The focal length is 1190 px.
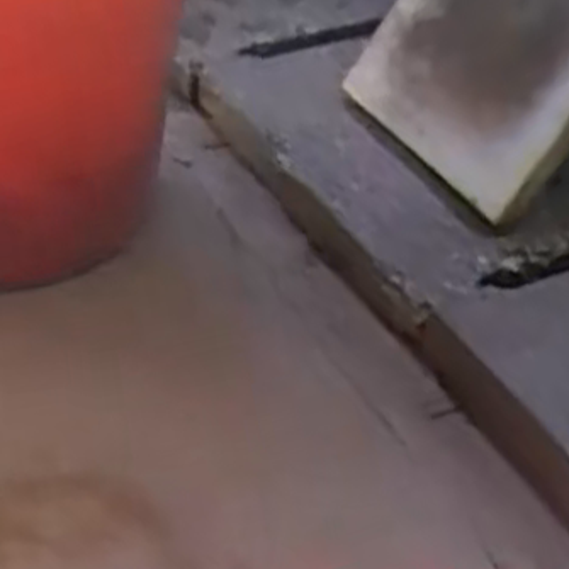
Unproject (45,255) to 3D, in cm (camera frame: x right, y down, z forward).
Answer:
(-29.4, -3.6, 147.9)

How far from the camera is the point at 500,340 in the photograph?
106.0cm

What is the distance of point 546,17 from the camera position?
46.67 inches

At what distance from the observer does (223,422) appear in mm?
971

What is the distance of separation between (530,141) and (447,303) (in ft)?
0.613

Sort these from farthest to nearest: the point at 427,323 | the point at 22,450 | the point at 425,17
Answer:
the point at 425,17 > the point at 427,323 > the point at 22,450

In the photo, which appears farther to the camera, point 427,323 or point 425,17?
point 425,17

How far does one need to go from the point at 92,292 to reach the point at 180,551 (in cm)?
29.2

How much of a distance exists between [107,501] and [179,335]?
174mm

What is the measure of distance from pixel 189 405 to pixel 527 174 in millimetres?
402

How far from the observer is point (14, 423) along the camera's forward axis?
99.1cm

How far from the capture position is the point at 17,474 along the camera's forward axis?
965 millimetres

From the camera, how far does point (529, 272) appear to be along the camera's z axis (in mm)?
1132

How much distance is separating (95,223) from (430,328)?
497 mm

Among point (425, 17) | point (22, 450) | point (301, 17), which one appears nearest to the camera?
point (22, 450)

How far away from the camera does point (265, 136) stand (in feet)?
4.355

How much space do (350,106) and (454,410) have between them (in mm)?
418

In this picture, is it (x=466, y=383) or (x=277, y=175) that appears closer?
(x=466, y=383)

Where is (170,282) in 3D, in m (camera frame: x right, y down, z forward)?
(-0.105, -0.002, 1.106)

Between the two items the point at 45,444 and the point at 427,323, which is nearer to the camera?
the point at 45,444

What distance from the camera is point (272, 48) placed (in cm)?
147.0

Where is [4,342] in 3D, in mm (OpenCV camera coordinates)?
(-242, 49, 1046)

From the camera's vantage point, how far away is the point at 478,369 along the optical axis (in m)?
1.056
